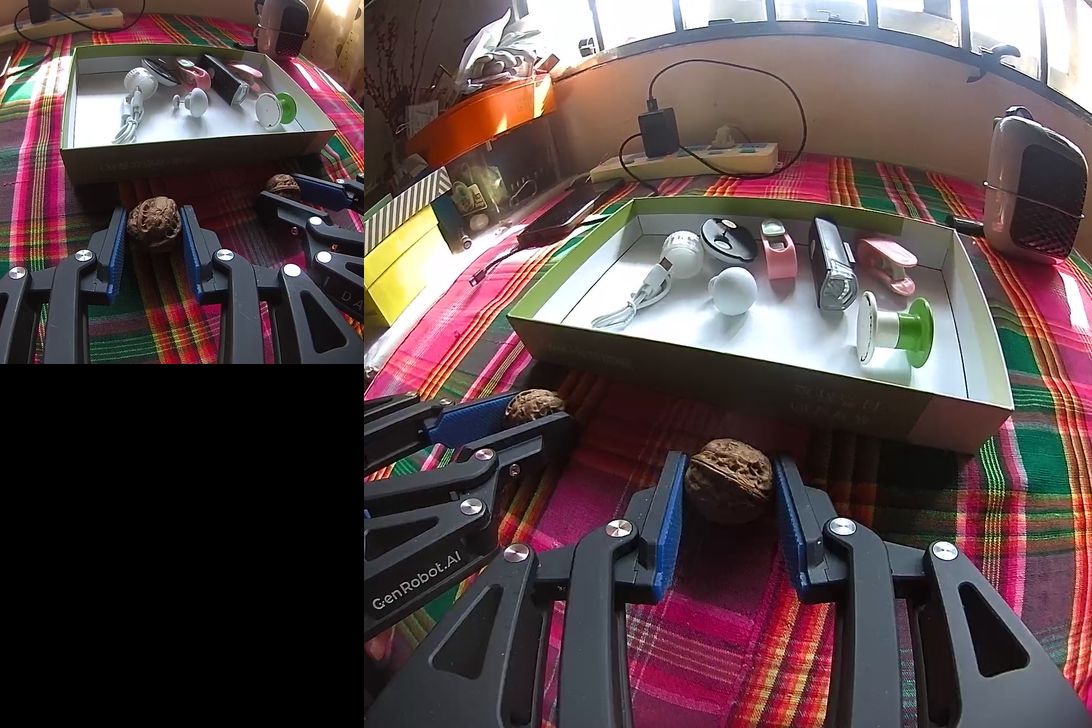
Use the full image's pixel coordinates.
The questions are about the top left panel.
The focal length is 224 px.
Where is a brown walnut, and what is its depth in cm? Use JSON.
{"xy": [153, 228], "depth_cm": 10.2}
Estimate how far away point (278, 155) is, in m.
0.17
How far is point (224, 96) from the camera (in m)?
0.22
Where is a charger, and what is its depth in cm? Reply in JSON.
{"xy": [39, 6], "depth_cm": 29.6}
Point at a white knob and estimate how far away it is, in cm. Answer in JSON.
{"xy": [197, 103], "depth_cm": 18.4}
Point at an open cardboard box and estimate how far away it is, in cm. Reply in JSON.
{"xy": [189, 156], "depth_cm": 14.1}
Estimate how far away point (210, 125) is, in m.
0.20
